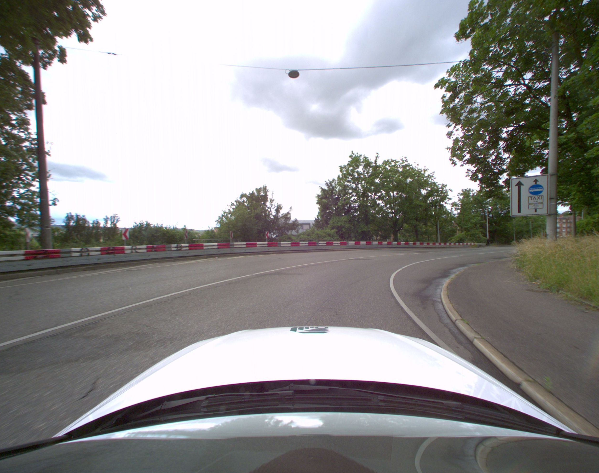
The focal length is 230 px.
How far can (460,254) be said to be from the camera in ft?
67.4

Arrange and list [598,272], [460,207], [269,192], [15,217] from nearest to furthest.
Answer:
[598,272] → [15,217] → [269,192] → [460,207]

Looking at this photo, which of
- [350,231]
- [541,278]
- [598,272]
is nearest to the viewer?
[598,272]

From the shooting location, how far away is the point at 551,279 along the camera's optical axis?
19.8 feet

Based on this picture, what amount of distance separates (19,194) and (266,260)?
1637 centimetres

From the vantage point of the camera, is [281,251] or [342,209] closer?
[281,251]

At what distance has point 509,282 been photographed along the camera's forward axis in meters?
7.20

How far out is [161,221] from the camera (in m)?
15.3

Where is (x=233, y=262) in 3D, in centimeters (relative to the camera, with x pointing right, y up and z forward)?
(-351, -138, 1255)

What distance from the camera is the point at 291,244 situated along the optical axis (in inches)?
759

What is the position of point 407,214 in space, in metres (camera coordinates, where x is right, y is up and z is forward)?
(15.83, 3.21, 33.51)

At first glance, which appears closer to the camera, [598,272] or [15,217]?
[598,272]

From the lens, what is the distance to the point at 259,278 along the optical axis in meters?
8.39

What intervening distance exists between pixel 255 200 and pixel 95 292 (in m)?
19.3

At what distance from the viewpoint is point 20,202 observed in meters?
15.1

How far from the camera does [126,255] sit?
36.9 ft

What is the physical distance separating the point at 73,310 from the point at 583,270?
35.8 feet

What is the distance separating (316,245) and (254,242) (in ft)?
22.9

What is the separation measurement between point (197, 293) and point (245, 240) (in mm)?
14097

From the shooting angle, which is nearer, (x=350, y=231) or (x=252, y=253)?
(x=252, y=253)

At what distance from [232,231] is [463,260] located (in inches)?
680

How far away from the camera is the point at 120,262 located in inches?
435

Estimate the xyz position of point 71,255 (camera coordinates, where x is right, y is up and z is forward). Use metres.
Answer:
(-9.05, -0.74, 9.51)
